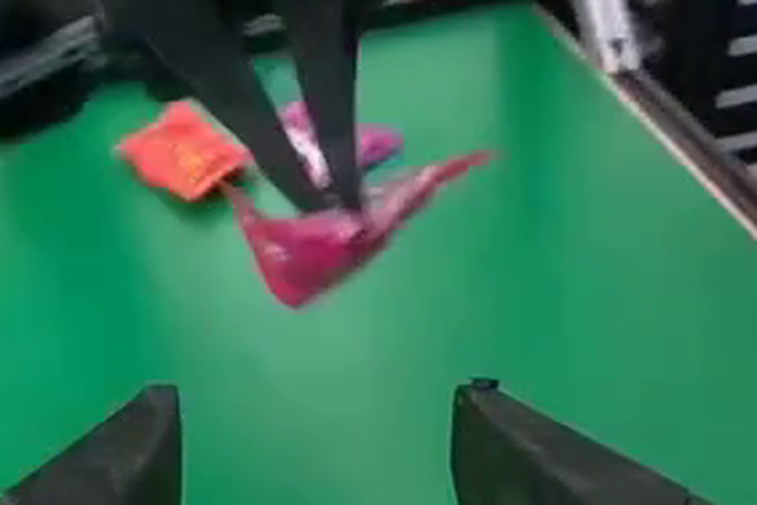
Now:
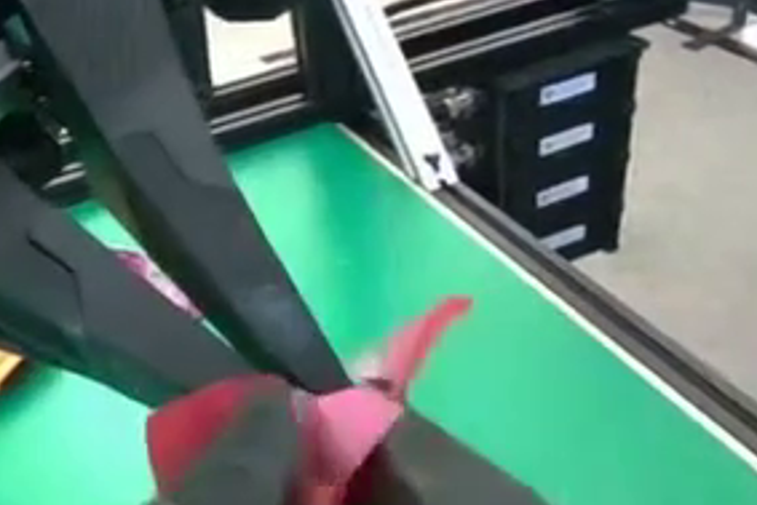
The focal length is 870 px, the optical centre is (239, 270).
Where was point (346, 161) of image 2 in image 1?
[533, 35]
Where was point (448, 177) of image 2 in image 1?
[628, 63]
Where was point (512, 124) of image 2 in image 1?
[704, 21]
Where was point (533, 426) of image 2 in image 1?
[661, 282]
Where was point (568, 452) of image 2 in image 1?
[687, 307]
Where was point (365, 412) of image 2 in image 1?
moved
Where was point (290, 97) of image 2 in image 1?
out of view
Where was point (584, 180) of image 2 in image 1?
out of view
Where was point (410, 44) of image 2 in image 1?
out of view
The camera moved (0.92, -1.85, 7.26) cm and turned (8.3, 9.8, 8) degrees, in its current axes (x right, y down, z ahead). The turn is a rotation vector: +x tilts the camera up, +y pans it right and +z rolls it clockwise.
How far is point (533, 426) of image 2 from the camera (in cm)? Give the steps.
Match in image 1: (661, 282)
Lens distortion: small
Corrected for the turn = (661, 282) rotated by (-8.3, -9.8, -8) degrees = (499, 358)
Disparity in y = 358 − 426 = -68 px
Pixels from centre = 358 − 270 = 88 px
Depth = (focal length × move down − pixels from centre × move ahead) ÷ disparity = (870 × (-1.85) − 88 × 7.26) ÷ (-68) = (-1609.5 − 638.88) ÷ (-68) = -2248.38 ÷ (-68) = 33.1 cm
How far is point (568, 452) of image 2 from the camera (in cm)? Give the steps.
Match in image 1: (687, 307)
Lens distortion: small
Corrected for the turn = (687, 307) rotated by (-8.3, -9.8, -8) degrees = (526, 378)
Disparity in y = 378 − 452 = -74 px
Pixels from centre = 378 − 270 = 108 px
Depth = (focal length × move down − pixels from centre × move ahead) ÷ disparity = (870 × (-1.85) − 108 × 7.26) ÷ (-74) = (-1609.5 − 784.08) ÷ (-74) = -2393.58 ÷ (-74) = 32.3 cm
